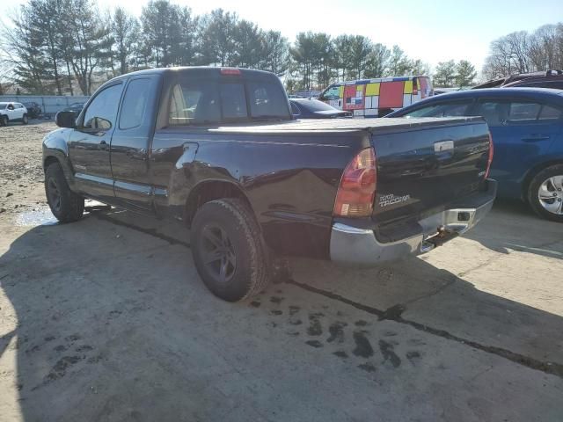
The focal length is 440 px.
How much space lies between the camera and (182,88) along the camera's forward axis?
158 inches

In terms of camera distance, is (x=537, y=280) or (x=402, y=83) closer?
(x=537, y=280)

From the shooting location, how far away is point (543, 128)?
527 centimetres

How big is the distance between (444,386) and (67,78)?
2579 inches

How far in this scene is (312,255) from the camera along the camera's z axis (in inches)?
110

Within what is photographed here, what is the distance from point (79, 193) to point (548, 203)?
5.74 m

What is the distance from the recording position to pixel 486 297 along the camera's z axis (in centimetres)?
340

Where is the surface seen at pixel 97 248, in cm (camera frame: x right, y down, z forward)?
(-202, 41, 480)

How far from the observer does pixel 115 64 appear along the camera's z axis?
5912 centimetres

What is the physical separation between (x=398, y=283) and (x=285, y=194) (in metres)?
1.49

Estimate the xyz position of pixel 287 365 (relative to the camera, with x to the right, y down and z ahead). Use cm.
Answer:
(3, 92, 261)

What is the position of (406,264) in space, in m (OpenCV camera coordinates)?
(1.17, 0.50, 4.09)

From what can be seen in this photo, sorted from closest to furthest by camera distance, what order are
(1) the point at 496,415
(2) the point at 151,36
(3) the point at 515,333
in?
1. (1) the point at 496,415
2. (3) the point at 515,333
3. (2) the point at 151,36

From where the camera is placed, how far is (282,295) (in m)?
3.55

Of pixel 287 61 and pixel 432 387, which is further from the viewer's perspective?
pixel 287 61

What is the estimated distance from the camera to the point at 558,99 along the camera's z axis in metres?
5.20

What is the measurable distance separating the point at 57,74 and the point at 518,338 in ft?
212

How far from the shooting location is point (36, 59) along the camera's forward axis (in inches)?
2152

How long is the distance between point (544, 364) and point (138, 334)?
254 centimetres

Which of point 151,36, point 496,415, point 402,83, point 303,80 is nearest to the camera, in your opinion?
point 496,415

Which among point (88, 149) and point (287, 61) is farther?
point (287, 61)

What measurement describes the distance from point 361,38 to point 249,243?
7124cm

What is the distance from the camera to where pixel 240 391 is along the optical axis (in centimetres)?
238
